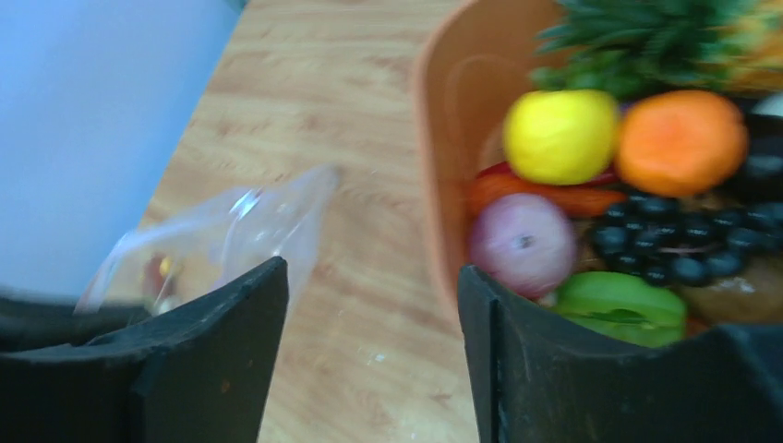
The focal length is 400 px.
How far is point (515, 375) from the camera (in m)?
0.078
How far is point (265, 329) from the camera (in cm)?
12.1
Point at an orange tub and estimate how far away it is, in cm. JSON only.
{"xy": [445, 157], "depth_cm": 29.5}
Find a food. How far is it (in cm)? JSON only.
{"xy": [559, 135], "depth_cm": 26.8}
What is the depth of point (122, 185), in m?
0.688
